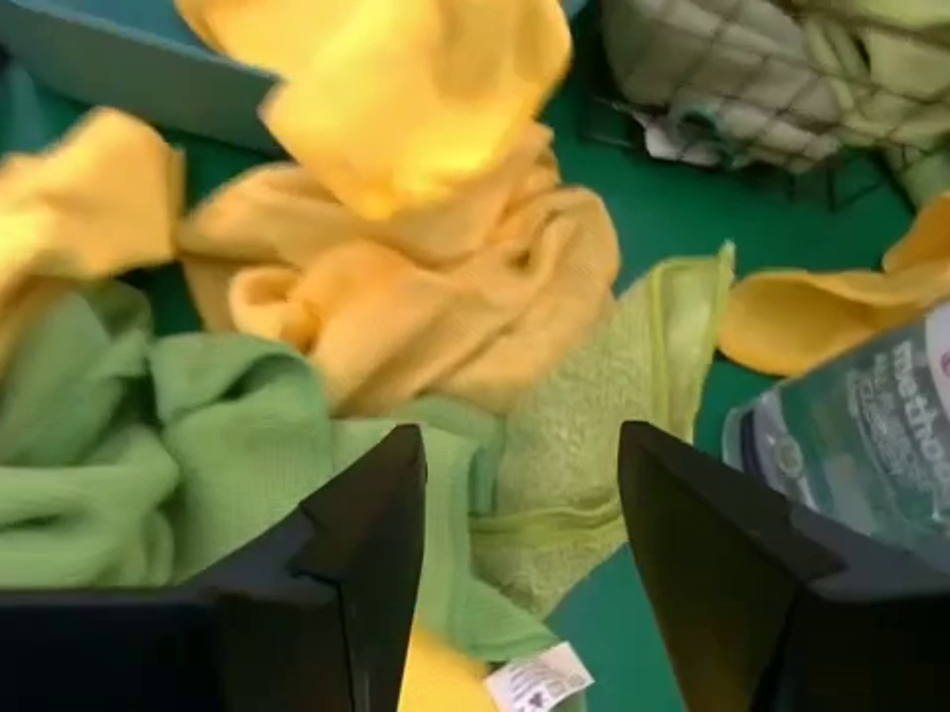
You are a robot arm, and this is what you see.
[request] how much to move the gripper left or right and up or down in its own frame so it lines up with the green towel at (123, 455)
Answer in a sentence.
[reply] The sideways and vertical offset from the gripper's axis to the green towel at (123, 455) is 0.118 metres to the left and 0.049 metres down.
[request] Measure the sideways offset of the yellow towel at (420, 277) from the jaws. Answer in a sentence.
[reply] Relative to the jaws, the side-to-side position of the yellow towel at (420, 277) is 0.023 metres to the left.
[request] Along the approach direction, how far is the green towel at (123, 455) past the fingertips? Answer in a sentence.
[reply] The approach-axis offset between the TCP and the green towel at (123, 455) is 0.087 metres.
